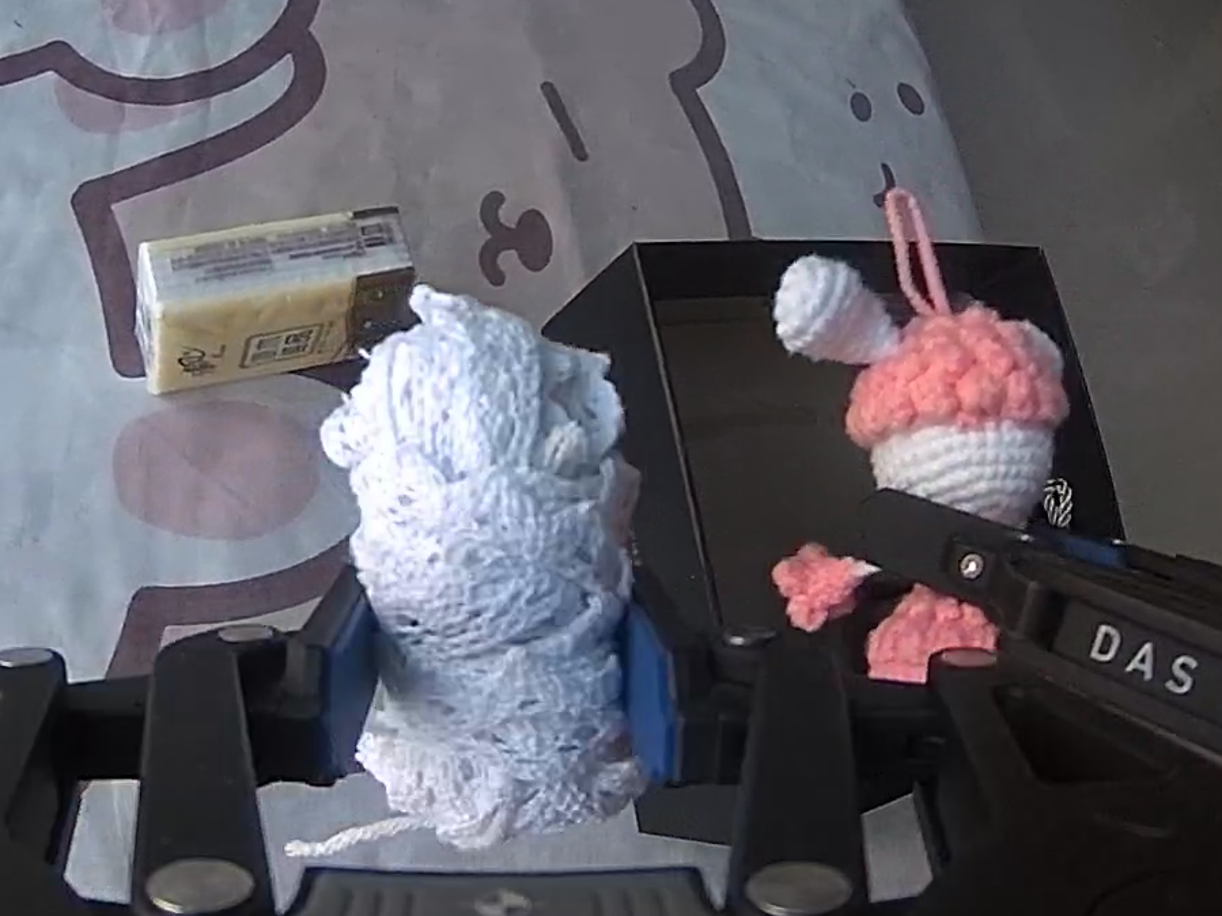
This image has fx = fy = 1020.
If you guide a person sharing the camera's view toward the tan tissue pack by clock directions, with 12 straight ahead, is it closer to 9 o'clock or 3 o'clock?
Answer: 9 o'clock
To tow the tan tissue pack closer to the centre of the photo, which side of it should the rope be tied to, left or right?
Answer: right
